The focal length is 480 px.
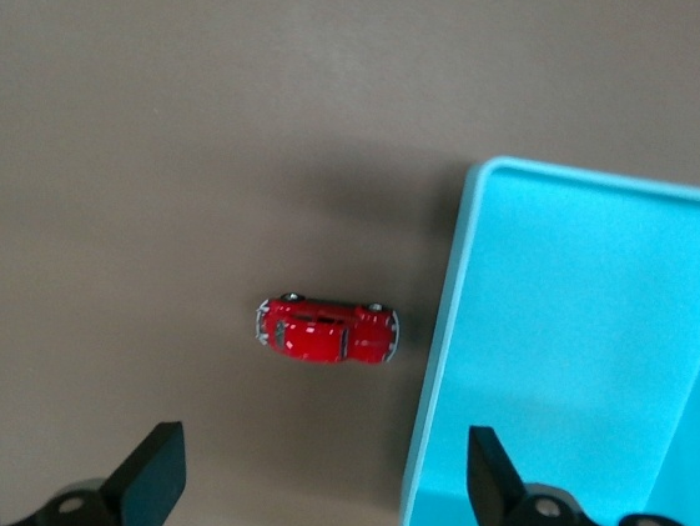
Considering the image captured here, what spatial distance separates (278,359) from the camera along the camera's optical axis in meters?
0.417

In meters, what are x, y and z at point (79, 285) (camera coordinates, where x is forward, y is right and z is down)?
(0.411, -0.229, 0.019)

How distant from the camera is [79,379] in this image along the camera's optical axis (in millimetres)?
437

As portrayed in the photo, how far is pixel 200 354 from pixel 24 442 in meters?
0.206

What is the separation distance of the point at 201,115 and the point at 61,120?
0.363ft

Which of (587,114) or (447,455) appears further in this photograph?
(447,455)

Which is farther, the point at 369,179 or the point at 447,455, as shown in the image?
the point at 447,455

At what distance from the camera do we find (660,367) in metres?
0.389

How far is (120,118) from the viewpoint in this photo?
36.9cm

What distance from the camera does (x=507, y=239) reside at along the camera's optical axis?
1.216 feet

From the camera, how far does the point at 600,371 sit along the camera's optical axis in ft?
1.294

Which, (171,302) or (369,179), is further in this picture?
(171,302)

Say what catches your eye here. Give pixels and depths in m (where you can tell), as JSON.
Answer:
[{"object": "toy", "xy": [327, 330], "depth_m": 0.366}, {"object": "blue box", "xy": [441, 372]}]

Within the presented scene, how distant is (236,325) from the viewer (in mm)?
411

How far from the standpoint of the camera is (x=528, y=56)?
0.333 meters

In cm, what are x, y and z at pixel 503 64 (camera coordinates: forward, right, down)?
(33.6, 10.8, -14.0)

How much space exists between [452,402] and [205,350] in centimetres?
21.8

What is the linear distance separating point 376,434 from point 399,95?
0.937ft
